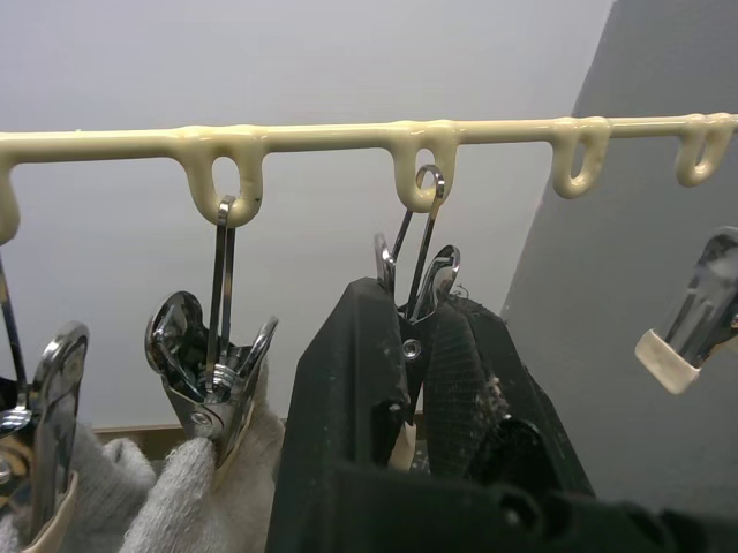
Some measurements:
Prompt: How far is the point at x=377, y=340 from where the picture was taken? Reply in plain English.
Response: The distance from the camera to the point at x=377, y=340 is 7.6 cm.

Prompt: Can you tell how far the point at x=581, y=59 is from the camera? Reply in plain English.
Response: From where the picture was taken, the point at x=581, y=59 is about 76.7 cm away.

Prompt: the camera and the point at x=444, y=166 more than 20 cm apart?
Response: no

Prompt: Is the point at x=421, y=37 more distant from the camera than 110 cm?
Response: no

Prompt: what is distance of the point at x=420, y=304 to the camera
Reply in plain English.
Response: The camera sees the point at x=420, y=304 at a depth of 10.9 cm.

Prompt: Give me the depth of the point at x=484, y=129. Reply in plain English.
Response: From where the picture was taken, the point at x=484, y=129 is about 12.9 cm away.

